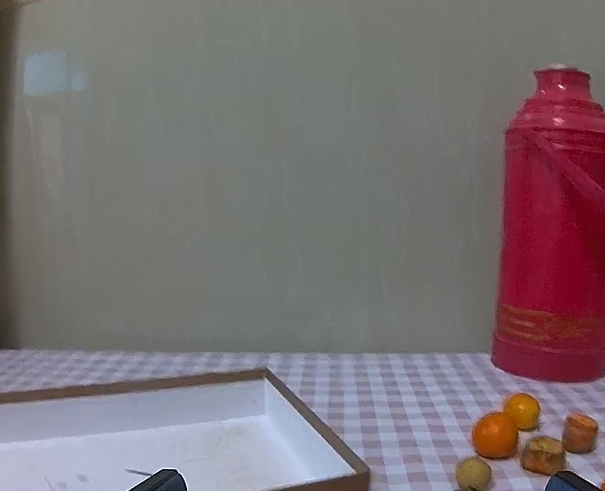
Give the depth of the point at (593, 0) relative to the camera.
Answer:
approx. 67.1 cm
Does the point at (91, 185) appear closer to the camera than the point at (367, 402) in this picture? Answer yes or no.
Answer:
no
I'm trying to figure out if the point at (261, 319) or the point at (507, 150) is closer to the camera. Which?
Answer:
the point at (507, 150)
What distance separates the point at (250, 169) from the camera?
Answer:
approx. 72.0 cm
Would you say the point at (418, 227) sits under 40 cm away from the camera? Answer yes or no.
Answer:
no
Quick check: how far is the point at (91, 185) from the point at (593, 0)?
Answer:
approx. 77.4 cm
